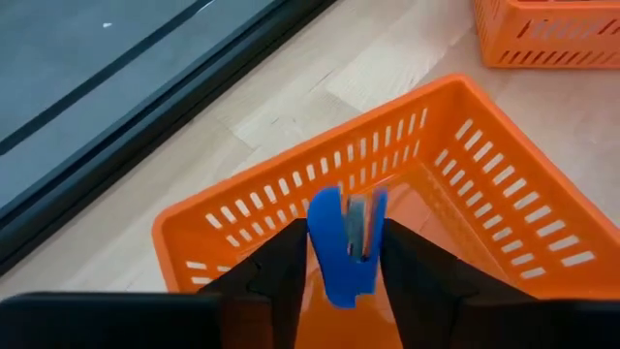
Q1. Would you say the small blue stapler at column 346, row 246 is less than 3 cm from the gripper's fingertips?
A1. yes

